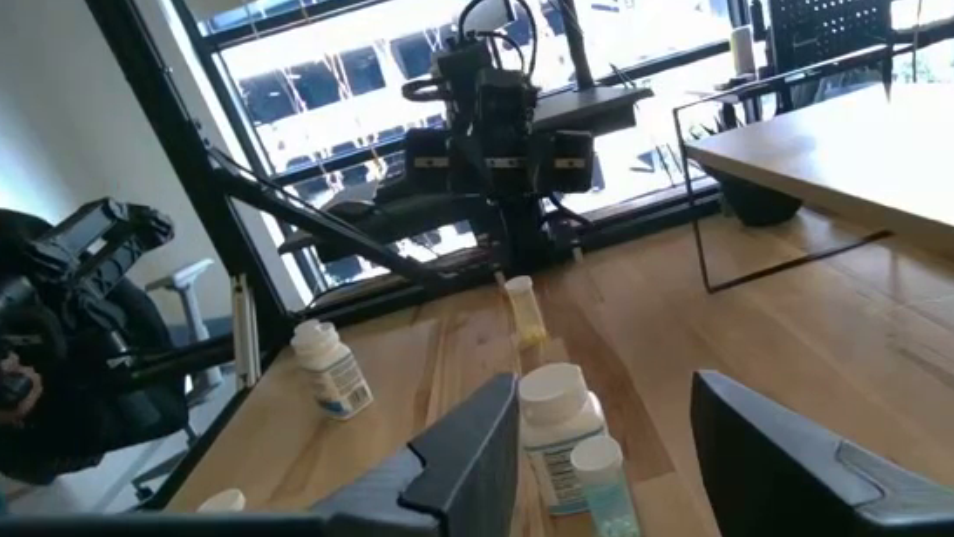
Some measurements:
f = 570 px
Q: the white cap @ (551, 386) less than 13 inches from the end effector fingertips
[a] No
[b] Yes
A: b
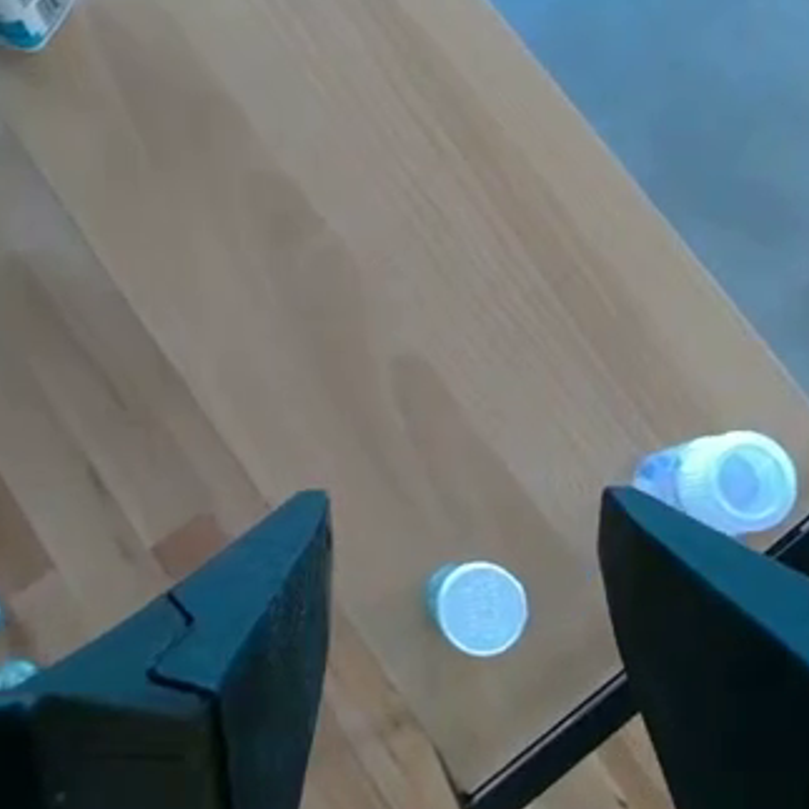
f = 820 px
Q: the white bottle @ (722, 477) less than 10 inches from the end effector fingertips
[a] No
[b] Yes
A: b
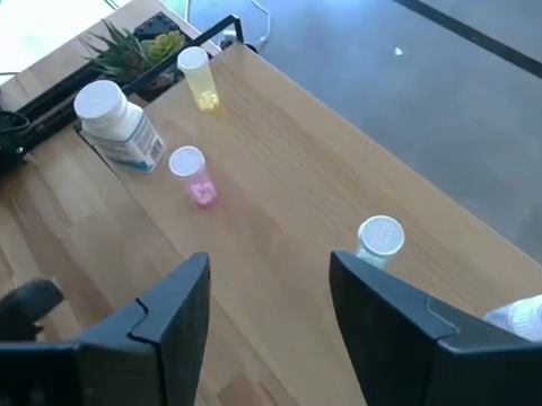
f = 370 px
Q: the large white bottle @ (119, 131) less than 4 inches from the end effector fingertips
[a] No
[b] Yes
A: a
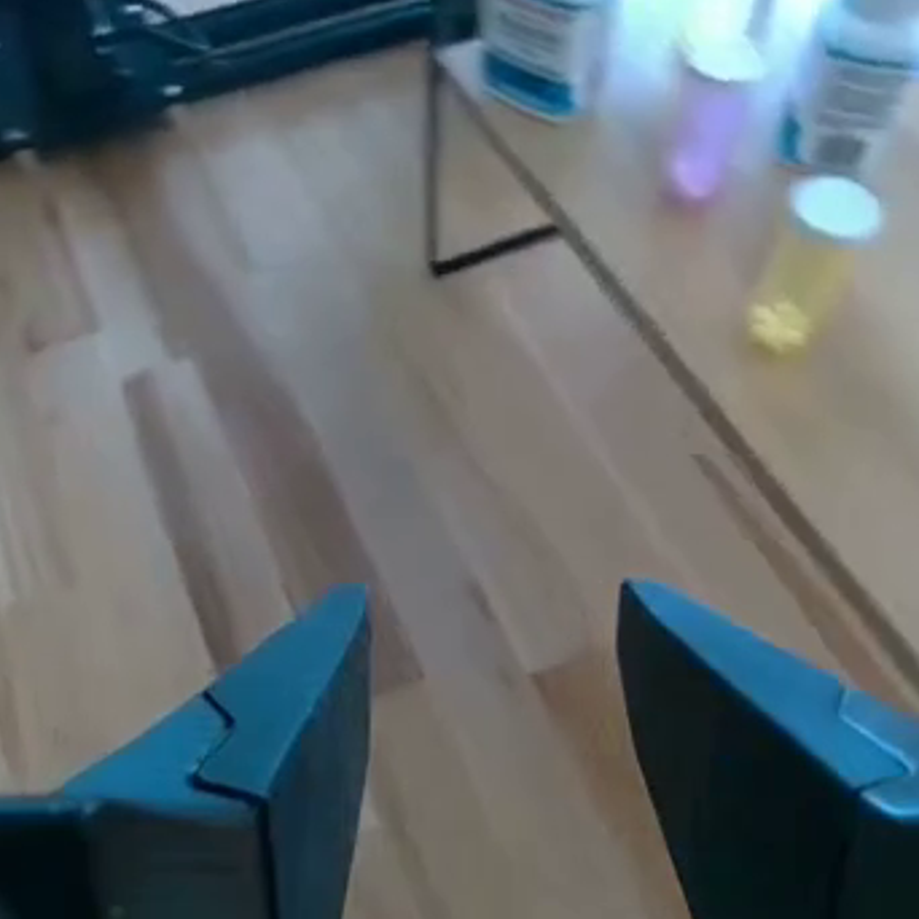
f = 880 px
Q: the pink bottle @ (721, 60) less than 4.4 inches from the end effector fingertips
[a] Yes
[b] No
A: b
